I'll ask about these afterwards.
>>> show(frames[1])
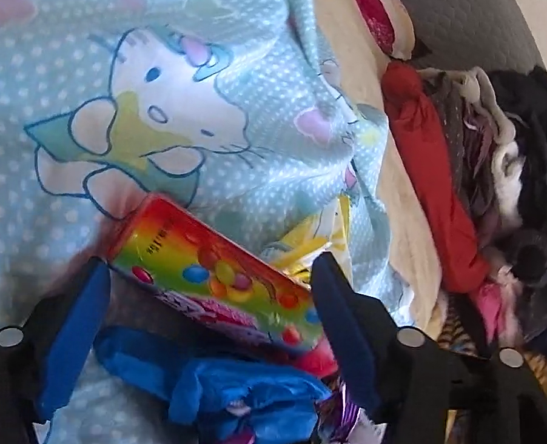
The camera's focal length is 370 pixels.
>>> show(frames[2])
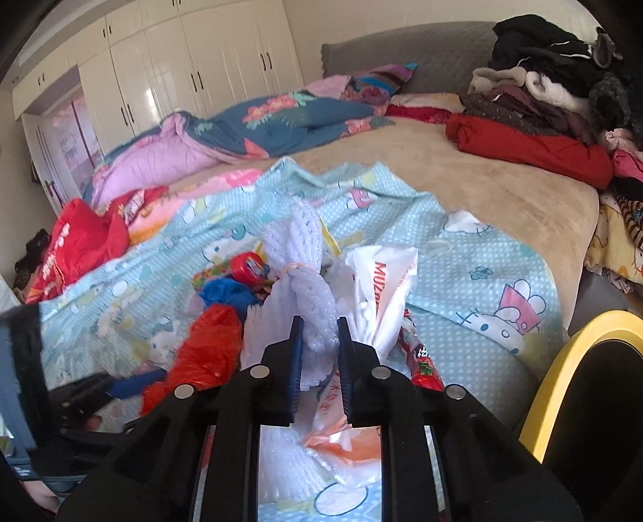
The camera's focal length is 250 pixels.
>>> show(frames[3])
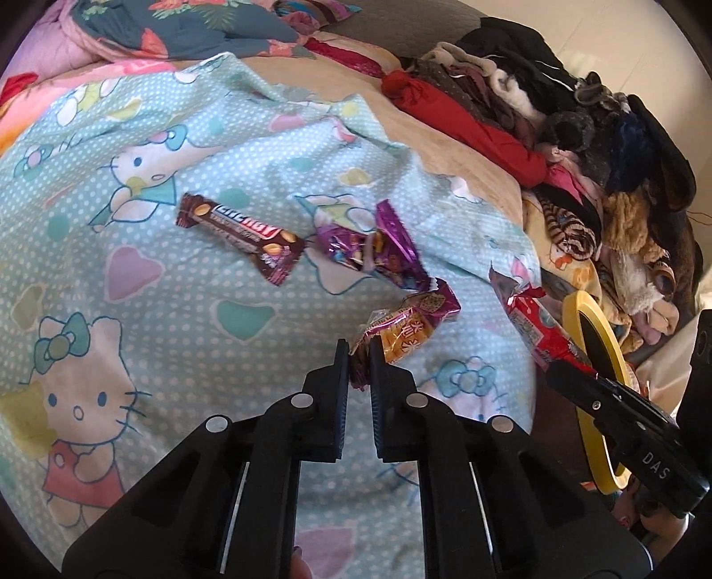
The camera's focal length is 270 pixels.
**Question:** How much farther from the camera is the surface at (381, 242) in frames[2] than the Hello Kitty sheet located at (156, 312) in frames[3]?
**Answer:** 6.5 in

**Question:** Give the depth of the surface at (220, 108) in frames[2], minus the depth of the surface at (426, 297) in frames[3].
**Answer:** 77.0 in

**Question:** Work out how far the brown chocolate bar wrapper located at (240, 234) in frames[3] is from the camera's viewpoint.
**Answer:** 5.5 in

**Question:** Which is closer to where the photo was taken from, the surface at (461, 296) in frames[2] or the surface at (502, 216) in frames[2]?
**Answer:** the surface at (461, 296) in frames[2]

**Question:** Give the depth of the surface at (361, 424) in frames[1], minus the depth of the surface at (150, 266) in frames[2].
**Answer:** -7.4 in

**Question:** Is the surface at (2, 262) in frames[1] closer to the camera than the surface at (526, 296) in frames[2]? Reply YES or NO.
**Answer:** YES

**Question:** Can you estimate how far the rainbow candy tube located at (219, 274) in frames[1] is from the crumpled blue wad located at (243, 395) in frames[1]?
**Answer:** 1.6 in

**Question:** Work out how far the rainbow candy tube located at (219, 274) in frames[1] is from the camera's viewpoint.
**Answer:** 4.5 in

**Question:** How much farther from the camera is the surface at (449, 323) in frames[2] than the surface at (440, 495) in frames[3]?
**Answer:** 5.5 in

